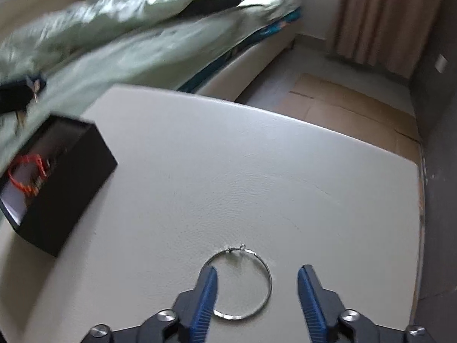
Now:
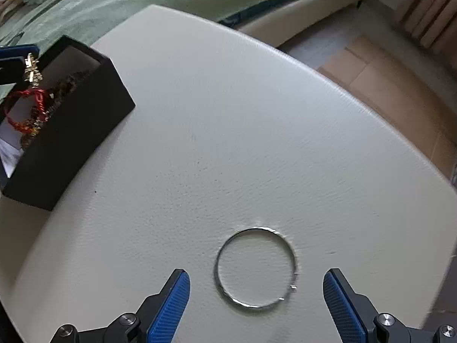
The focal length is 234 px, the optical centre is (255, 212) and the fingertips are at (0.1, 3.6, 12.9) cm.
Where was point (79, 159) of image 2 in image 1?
[77, 211]
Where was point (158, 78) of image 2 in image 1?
[132, 140]
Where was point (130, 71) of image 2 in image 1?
[108, 140]
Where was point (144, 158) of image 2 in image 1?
[132, 199]
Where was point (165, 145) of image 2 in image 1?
[147, 185]
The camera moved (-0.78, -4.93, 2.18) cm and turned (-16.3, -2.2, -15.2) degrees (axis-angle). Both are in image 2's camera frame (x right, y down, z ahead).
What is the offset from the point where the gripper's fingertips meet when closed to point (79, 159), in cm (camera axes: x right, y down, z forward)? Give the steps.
In image 1: (77, 211)
Lens distortion: large, but it mostly cancels out here
Corrected for the turn = (77, 211) rotated by (16.3, 2.2, 15.2) degrees = (94, 96)
Disparity in y = 96 − 159 = -63 px
Pixels from centre = 96 − 212 = -116 px
Depth = (focal length × move down − pixels from centre × move ahead) ÷ disparity = (234 × (-4.93) − (-116) × 2.18) ÷ (-63) = (-1153.62 − (-252.88)) ÷ (-63) = -900.74 ÷ (-63) = 14.3 cm
Right of the camera ≈ -14.0 cm
Down from the camera ≈ -4.2 cm
From the fingertips = (right, down, depth) − fingertips = (-14.0, -4.2, 14.3) − (0.1, 3.6, 12.9) = (-14.1, -7.8, 1.4) cm
Between the fingers? no
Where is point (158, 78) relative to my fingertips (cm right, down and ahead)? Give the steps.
In image 1: (132, 140)
Lens distortion: too large to triangulate
Estimated depth ≈ 16.5 cm
Right of the camera ≈ -8.5 cm
Down from the camera ≈ -11.7 cm
From the fingertips = (right, down, depth) − fingertips = (-8.5, -11.7, 16.5) − (0.1, 3.6, 12.9) = (-8.6, -15.3, 3.6) cm
Between the fingers? no
